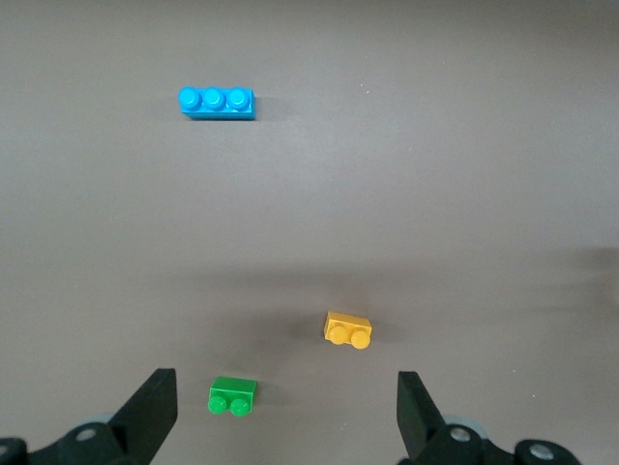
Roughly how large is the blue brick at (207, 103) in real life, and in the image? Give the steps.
Actual span ≈ 9.5 cm
Opposite edges: (180, 103), (254, 103)
Apparent span = 254 - 180 = 74 px
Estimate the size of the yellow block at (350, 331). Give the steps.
Actual span ≈ 6.3 cm
Opposite edges: (325, 326), (370, 335)
Apparent span = √((370 - 325)² + (335 - 326)²) = 46 px
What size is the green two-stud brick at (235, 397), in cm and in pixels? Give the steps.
Actual span ≈ 6.1 cm
Opposite edges: (210, 394), (252, 399)
Apparent span = √((252 - 210)² + (399 - 394)²) = 42 px
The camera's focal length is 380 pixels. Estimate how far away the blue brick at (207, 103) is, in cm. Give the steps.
Depth = focal length × actual span / apparent span = 380 × 9.5 / 74 = 48.8 cm
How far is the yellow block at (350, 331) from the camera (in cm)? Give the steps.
Depth = focal length × actual span / apparent span = 380 × 6.3 / 46 = 52.0 cm
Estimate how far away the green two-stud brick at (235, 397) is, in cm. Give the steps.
Depth = focal length × actual span / apparent span = 380 × 6.1 / 42 = 55.2 cm
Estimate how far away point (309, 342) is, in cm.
57.0
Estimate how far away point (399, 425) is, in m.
0.164
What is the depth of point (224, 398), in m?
0.531
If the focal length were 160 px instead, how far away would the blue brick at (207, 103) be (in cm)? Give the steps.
Depth = focal length × actual span / apparent span = 160 × 9.5 / 74 = 20.5 cm
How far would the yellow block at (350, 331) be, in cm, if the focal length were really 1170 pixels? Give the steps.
Depth = focal length × actual span / apparent span = 1170 × 6.3 / 46 = 160.2 cm
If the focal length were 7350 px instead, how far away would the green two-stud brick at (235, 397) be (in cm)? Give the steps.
Depth = focal length × actual span / apparent span = 7350 × 6.1 / 42 = 1067.5 cm
